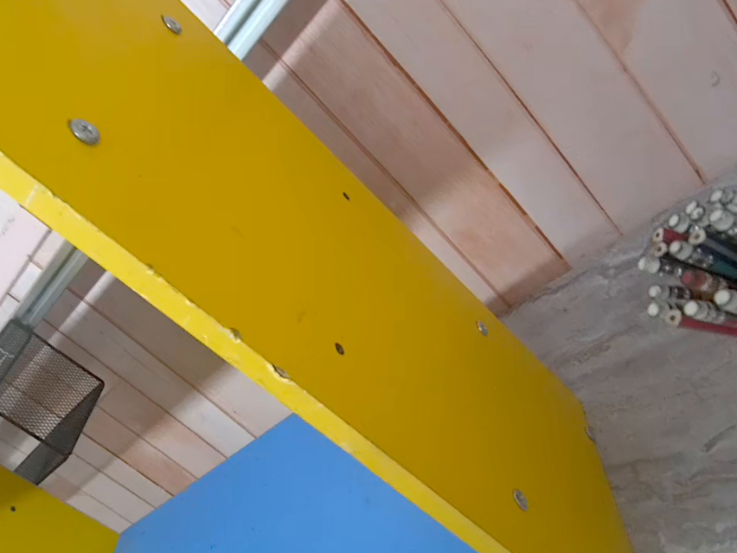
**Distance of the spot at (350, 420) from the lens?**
Around 22.8 cm

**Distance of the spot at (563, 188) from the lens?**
Around 57.7 cm

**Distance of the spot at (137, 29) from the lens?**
Around 26.6 cm

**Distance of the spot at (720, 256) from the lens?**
Around 27.9 cm

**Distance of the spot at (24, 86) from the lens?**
Around 18.5 cm

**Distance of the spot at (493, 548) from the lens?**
Around 26.9 cm

